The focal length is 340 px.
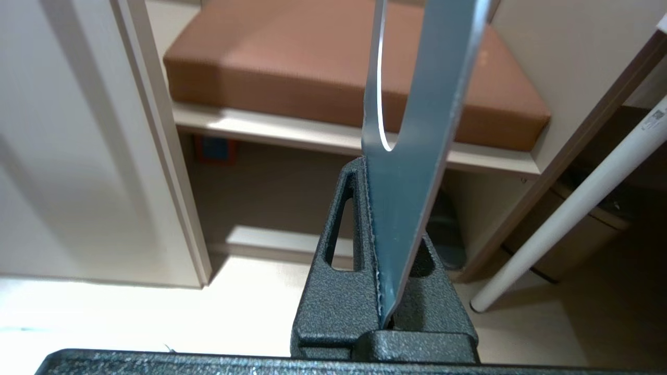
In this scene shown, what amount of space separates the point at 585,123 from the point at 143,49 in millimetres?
635

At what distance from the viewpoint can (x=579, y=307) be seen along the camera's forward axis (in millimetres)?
900

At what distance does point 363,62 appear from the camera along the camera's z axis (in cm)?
60.2

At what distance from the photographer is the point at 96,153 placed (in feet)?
1.618

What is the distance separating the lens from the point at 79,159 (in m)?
0.502

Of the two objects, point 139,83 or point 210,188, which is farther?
point 210,188

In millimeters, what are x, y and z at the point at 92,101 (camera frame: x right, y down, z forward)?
(-310, -112, 430)

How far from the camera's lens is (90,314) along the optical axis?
729mm

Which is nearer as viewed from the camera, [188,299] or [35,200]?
[35,200]

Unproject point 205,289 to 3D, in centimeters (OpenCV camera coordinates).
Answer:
(-30.5, 24.0, 79.9)

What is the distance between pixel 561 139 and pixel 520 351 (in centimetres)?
53.3

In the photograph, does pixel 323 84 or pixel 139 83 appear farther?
pixel 323 84

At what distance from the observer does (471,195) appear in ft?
2.801

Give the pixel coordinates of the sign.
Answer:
[417, 130]

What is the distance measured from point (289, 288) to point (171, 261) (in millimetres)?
282

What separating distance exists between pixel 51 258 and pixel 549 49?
42.44 inches

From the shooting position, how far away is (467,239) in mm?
847

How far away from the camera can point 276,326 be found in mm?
771
